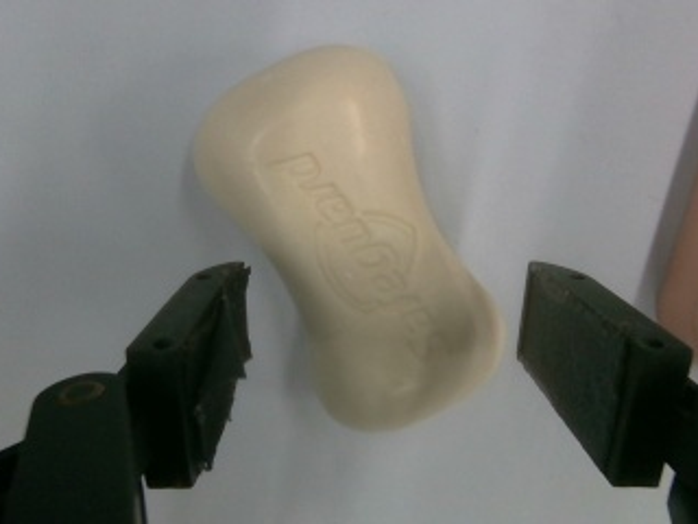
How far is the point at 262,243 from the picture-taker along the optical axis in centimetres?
11.2

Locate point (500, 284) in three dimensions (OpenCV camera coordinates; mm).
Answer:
(45, 7, 142)

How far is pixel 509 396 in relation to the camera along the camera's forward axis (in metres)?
0.15

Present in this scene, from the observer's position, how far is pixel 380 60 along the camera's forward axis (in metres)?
0.12

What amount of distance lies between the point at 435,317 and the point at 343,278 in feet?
0.08

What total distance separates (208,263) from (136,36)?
0.06 m

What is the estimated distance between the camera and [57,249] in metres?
0.13

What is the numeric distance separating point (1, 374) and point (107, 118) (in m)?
0.08

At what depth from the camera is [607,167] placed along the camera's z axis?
0.14 metres

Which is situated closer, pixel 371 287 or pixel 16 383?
pixel 371 287

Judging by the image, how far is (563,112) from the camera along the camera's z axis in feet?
0.44

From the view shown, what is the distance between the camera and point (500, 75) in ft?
0.43

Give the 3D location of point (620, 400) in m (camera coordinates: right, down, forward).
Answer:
(0.041, 0.021, 0.072)

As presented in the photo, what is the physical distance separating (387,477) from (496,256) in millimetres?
78

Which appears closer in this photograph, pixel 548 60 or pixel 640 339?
pixel 640 339

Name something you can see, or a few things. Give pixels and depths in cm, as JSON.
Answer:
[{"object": "cream soap bar", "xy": [354, 223], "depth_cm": 11.2}]

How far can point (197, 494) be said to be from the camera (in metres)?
0.15

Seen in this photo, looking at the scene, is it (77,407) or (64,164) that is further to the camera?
(64,164)
